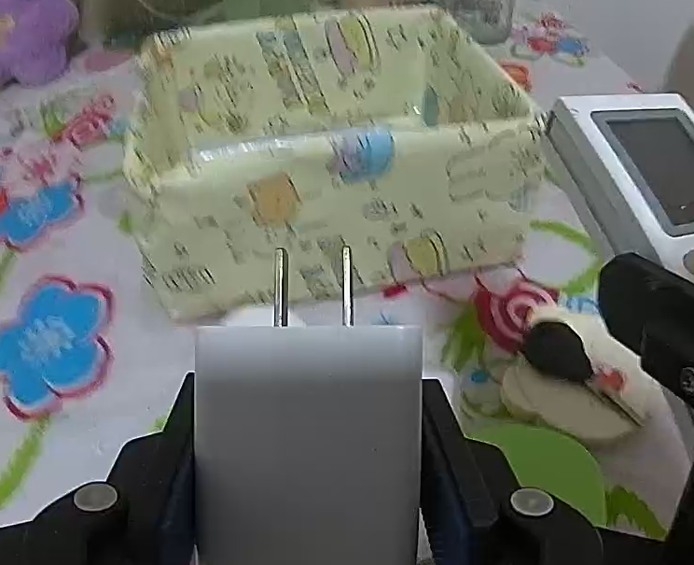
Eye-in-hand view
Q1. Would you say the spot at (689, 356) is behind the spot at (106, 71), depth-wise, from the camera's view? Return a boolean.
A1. False

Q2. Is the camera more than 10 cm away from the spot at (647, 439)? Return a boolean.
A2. True

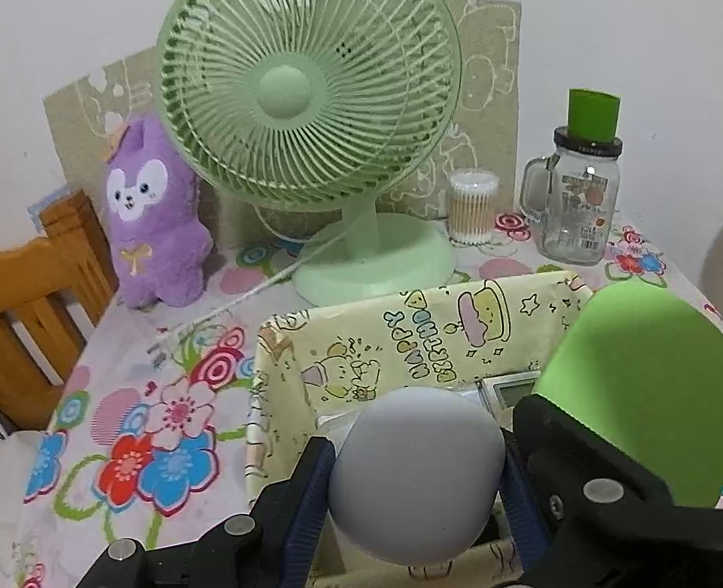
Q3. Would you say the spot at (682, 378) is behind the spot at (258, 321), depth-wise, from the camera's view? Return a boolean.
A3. False

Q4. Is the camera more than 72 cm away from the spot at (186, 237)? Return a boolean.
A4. False

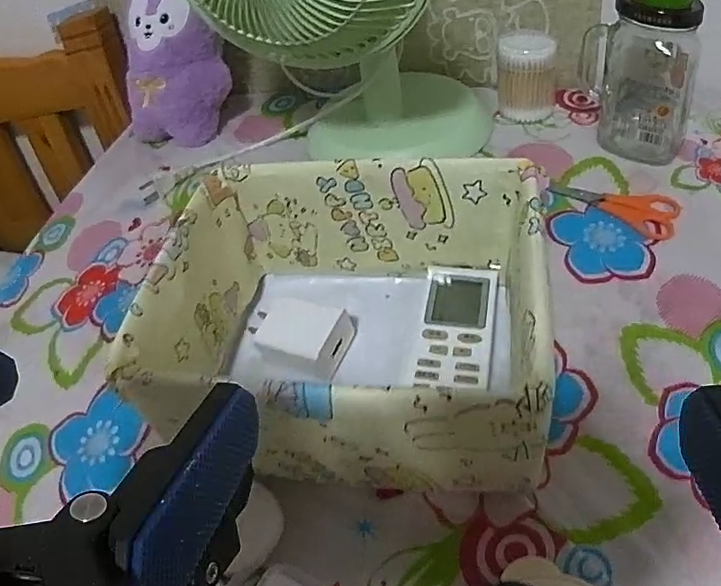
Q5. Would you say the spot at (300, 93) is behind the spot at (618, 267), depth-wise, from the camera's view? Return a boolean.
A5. True

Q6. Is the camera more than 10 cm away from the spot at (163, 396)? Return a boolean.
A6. True

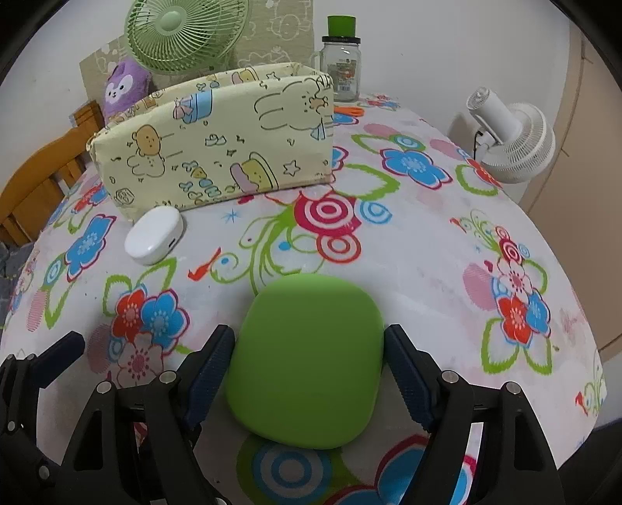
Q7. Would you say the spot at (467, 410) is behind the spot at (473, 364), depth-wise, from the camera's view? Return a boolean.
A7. False

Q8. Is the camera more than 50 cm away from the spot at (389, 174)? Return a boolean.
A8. False

